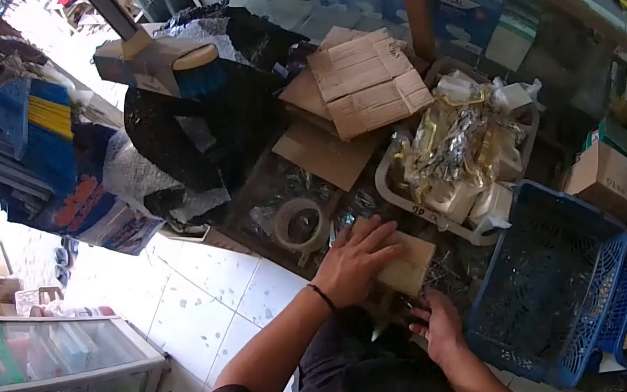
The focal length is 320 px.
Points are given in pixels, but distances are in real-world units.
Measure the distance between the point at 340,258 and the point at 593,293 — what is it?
46.8cm

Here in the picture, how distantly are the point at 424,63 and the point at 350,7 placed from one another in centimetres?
19.9

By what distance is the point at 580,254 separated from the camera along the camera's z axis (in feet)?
1.41

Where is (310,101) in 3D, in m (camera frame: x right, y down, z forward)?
(-0.009, -0.168, 0.553)

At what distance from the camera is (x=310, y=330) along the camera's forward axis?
0.38m

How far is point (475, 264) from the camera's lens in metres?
0.52

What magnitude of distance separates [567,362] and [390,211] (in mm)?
444

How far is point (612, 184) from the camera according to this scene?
330 millimetres

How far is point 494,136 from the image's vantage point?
48.1cm

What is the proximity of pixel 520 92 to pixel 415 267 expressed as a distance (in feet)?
1.25

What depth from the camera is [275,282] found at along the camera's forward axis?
1.35m

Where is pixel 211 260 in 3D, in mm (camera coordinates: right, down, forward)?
(-497, 295, 1473)

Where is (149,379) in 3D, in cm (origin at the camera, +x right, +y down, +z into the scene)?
(-82.4, 82.4, 120.7)

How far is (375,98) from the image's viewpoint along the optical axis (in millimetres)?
506

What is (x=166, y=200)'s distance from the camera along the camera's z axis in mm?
531

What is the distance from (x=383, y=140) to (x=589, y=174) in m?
0.37

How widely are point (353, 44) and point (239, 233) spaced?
0.42 meters

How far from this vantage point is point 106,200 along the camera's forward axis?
60.0 cm
